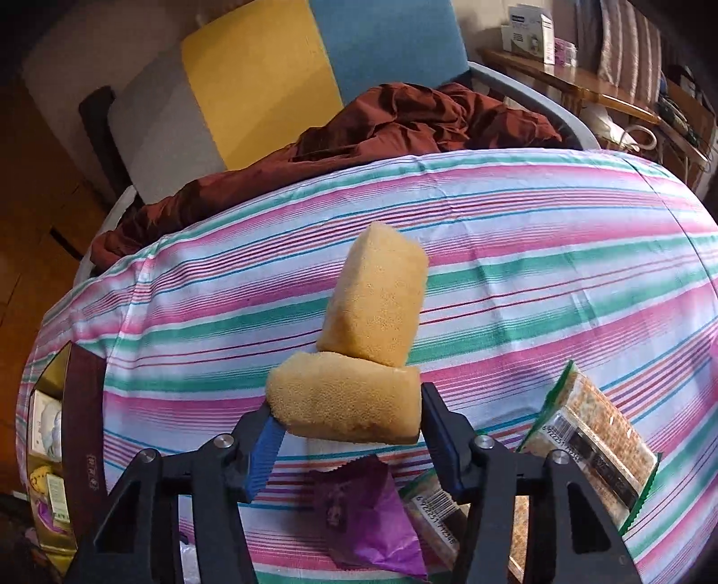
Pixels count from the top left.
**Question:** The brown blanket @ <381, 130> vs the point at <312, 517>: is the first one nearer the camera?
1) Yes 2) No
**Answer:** 2) No

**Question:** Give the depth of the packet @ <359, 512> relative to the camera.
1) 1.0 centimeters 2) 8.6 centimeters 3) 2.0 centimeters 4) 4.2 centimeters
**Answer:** 2) 8.6 centimeters

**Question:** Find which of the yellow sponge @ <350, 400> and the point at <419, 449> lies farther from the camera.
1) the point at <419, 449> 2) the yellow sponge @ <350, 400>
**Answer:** 1) the point at <419, 449>

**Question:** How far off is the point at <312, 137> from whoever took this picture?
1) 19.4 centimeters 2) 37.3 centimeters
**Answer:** 2) 37.3 centimeters

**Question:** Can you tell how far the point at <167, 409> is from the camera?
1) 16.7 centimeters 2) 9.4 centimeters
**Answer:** 1) 16.7 centimeters

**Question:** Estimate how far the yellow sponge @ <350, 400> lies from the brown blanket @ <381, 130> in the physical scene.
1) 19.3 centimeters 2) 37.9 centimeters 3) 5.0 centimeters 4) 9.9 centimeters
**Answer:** 2) 37.9 centimeters

